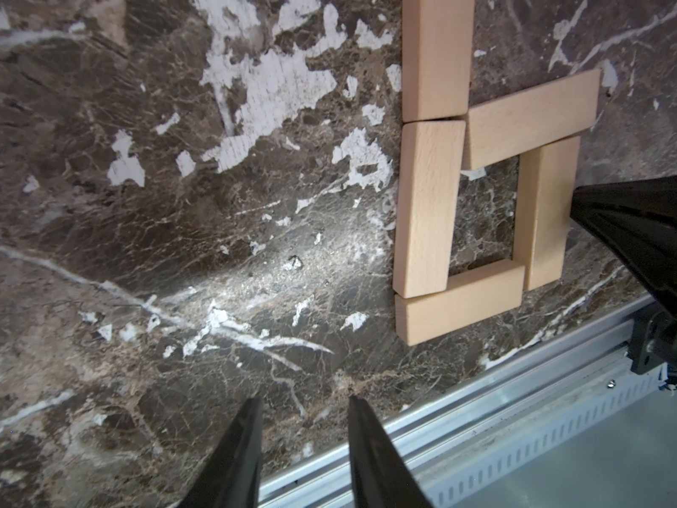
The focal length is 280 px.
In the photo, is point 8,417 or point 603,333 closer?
point 8,417

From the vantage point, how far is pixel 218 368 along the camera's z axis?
0.507ft

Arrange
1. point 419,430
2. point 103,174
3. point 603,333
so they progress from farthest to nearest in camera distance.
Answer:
point 603,333 → point 419,430 → point 103,174

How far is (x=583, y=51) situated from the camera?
0.607 feet

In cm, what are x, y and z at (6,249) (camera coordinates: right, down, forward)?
(-13.8, -0.2, 10.3)

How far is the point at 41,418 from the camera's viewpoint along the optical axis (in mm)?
126

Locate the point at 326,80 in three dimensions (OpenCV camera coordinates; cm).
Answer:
(-0.6, -7.6, 13.4)

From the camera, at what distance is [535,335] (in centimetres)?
25.4

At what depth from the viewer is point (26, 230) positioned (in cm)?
10.4

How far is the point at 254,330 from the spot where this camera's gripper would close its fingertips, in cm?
7.3

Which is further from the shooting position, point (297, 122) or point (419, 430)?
point (419, 430)

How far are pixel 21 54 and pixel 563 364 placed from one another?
1.311 ft

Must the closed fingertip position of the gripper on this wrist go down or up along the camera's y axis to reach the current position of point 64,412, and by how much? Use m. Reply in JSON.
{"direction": "down", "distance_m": 0.025}

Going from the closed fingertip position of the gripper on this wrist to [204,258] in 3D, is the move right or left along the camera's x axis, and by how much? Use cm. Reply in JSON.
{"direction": "left", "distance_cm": 5.6}

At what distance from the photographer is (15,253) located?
0.344 ft

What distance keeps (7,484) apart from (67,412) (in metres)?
0.050

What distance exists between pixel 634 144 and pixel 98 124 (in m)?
0.328

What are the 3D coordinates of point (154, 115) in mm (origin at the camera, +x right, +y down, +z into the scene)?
(-77, -54, 111)

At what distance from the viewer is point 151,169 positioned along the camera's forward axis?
11.6 cm

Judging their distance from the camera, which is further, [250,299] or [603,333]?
[603,333]

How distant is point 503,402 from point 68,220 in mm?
327

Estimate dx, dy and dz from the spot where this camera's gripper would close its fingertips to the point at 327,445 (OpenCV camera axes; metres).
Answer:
(0.002, 0.078, 0.109)

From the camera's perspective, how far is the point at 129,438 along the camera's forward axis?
0.147 metres

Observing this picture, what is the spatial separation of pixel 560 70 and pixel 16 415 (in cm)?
34.0

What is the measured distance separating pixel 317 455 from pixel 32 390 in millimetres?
172

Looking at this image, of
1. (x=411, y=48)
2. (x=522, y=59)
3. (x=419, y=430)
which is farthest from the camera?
(x=419, y=430)

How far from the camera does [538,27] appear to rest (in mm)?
169
